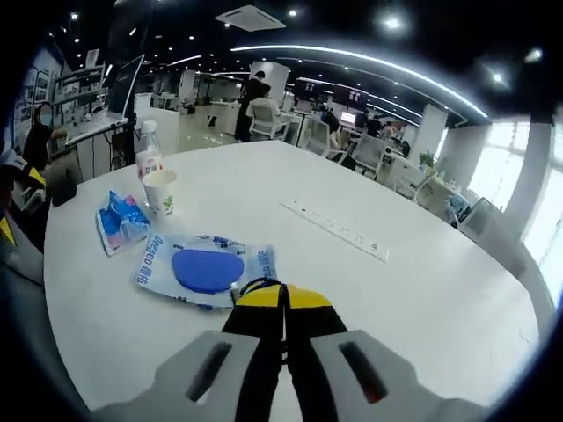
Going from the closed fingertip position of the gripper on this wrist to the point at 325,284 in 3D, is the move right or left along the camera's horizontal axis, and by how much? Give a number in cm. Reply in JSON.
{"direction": "right", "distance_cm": 5.6}

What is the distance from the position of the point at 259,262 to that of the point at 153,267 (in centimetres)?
16.2

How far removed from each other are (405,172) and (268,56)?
5.201m

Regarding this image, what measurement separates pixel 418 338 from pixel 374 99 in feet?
18.882

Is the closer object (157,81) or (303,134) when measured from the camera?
(303,134)

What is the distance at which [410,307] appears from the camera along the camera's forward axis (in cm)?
25.1

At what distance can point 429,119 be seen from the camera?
136.52 inches

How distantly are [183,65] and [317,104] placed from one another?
16.143ft

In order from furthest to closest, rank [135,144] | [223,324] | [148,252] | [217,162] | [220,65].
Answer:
[220,65] → [135,144] → [217,162] → [148,252] → [223,324]

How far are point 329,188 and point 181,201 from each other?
457 mm

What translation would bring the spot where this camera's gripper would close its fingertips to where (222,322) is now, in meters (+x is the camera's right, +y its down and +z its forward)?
(-0.088, 0.085, 0.061)

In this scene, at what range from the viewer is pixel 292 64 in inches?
182.16

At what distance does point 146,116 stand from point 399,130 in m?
5.657

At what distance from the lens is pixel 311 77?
4599 mm

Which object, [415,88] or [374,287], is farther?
[415,88]

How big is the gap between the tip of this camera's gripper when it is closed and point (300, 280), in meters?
0.160

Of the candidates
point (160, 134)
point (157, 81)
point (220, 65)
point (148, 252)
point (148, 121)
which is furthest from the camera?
point (220, 65)

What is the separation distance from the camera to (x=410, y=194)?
85.50 inches

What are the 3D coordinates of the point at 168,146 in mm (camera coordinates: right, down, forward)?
(-1277, -679, 1688)

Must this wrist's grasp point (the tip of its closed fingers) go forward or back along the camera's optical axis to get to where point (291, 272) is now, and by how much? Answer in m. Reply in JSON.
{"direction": "forward", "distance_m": 0.159}

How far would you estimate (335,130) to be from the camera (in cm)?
210.9

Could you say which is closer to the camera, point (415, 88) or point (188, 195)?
point (188, 195)

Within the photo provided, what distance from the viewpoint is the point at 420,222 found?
0.586 metres

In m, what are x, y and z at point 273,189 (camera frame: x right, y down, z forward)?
(-0.031, -0.051, 0.516)

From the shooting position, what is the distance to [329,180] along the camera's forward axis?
0.687m

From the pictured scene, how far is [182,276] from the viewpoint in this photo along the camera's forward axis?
0.215m

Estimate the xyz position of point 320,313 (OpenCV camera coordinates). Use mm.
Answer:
(18, 54, 82)
